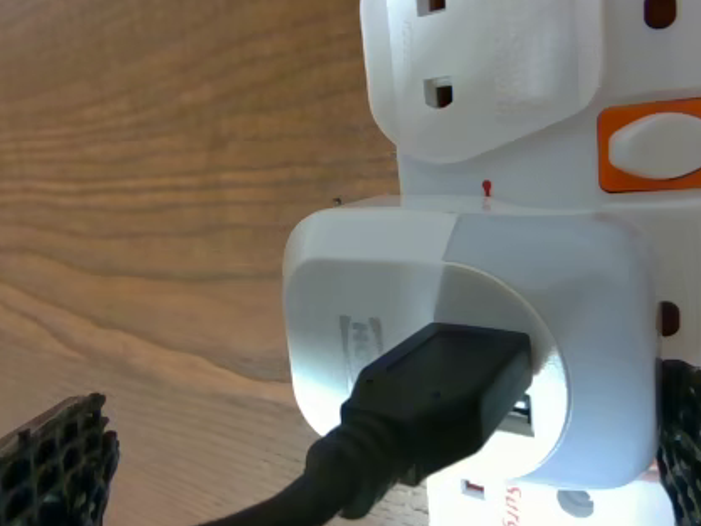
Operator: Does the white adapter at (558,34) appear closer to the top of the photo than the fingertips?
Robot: yes
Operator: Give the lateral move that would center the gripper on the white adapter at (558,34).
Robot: 3.5 cm to the right
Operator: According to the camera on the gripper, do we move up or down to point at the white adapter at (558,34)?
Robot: up
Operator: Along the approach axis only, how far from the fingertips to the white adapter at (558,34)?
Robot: ~2.8 cm
